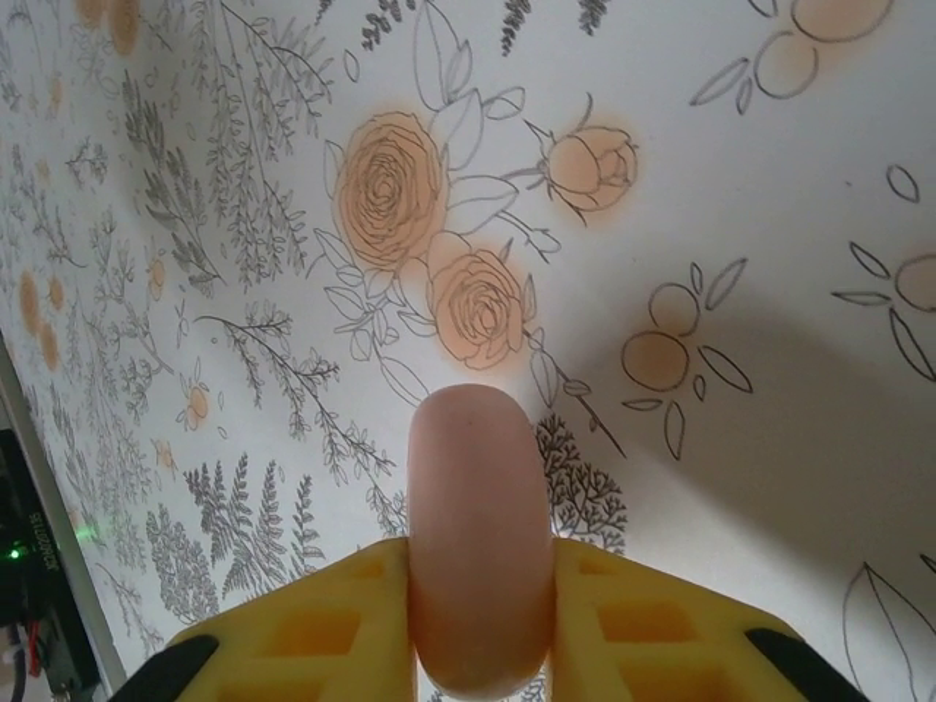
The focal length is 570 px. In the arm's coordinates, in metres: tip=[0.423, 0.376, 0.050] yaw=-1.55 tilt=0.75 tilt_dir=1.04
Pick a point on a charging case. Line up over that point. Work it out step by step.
Charging case: at (480, 541)
Going straight down, the gripper lands at: (577, 509)
Error right in the image ~ 0.009 m (as if seen from straight overhead; perspective puts the point's pixel left of the landing spot)
Error up in the image ~ 0.011 m (as if seen from straight overhead; perspective puts the point's pixel below the landing spot)
Image right, in the arm's axes = (cos(yaw), sin(yaw)) = (cos(-1.55), sin(-1.55)) = (0.021, -1.000)
Image up, in the arm's axes = (-sin(yaw), cos(yaw)) = (1.000, 0.021)
Move = error right * image right + error up * image up = 0.009 * (0.021, -1.000) + 0.011 * (1.000, 0.021) = (0.011, -0.009) m
Target = tip + move = (0.423, 0.376) + (0.011, -0.009) = (0.434, 0.367) m
Length of the move = sqrt(0.011**2 + (-0.009)**2) = 0.014 m
Lined up before the move (within 0.02 m)? 0.014 < 0.02, so yes
